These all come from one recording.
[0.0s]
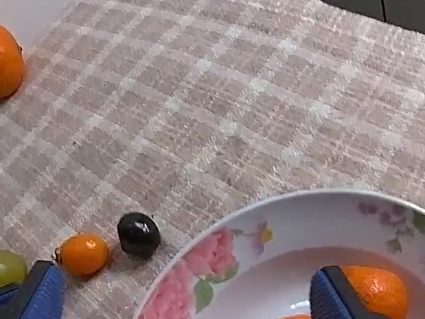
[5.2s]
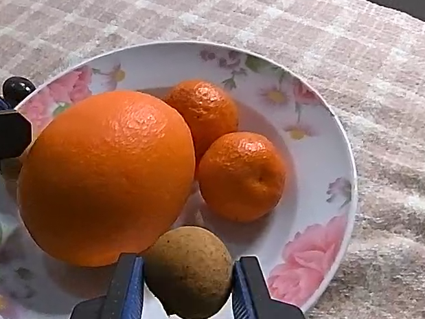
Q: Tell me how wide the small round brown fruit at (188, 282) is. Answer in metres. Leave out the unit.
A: 0.024
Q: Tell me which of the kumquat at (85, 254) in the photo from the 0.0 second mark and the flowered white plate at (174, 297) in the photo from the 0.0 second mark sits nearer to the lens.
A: flowered white plate
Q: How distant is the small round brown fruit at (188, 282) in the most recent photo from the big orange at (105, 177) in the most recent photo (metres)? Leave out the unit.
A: 0.050
